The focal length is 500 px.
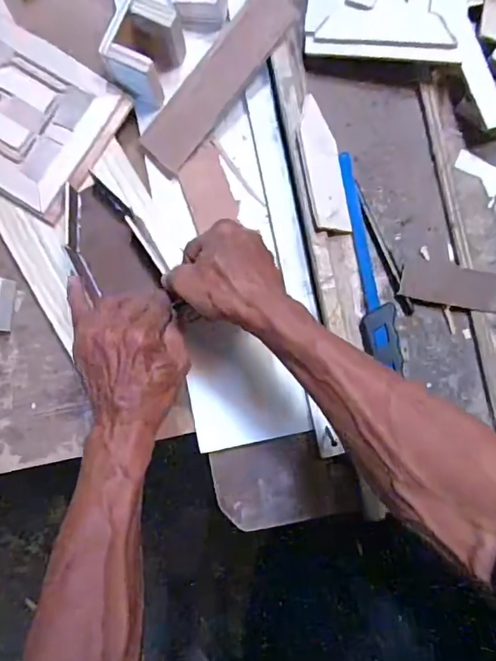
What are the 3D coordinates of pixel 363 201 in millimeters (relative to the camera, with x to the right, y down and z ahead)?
(115, -128, 492)

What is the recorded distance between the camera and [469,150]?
0.504 meters

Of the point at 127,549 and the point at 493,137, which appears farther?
the point at 493,137

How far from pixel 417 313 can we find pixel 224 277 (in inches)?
8.42

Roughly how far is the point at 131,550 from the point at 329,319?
25.5 centimetres

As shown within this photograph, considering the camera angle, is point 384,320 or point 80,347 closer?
point 80,347

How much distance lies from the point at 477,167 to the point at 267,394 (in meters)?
0.316

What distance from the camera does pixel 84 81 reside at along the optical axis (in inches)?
19.75

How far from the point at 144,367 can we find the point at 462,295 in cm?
30.7

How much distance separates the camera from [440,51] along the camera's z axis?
469mm

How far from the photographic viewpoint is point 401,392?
30.3 centimetres

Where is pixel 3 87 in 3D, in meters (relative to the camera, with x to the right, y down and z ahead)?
(-0.235, -0.234, 0.507)

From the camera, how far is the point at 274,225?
0.500 metres

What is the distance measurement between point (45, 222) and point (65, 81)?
5.42 inches

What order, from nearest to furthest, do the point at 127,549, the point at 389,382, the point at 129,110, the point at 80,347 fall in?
the point at 389,382 < the point at 127,549 < the point at 80,347 < the point at 129,110

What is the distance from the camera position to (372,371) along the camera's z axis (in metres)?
0.320

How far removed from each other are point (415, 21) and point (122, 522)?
505 mm

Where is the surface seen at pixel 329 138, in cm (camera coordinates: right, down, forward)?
(7.9, -18.4, 48.2)

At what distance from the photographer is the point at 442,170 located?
1.585 ft

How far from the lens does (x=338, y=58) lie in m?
0.491

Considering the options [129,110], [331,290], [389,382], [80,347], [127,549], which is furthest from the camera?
[129,110]

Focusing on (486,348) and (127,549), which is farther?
(486,348)

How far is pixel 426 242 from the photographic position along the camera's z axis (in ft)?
1.585
